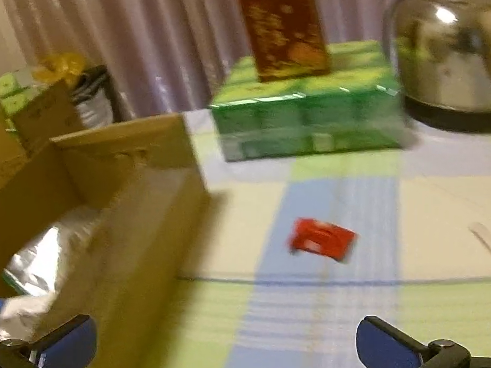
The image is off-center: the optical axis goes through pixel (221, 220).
how far is the red packet from the camera along each axis (x right, y down, z forward)? give three numbers in inches. -> (3.8, 0.7, 15.6)
Write the position of the steel kettle relative to the camera as x, y, z, in inches, using the axes x right, y down, z forward. -> (13.2, -9.6, 18.0)
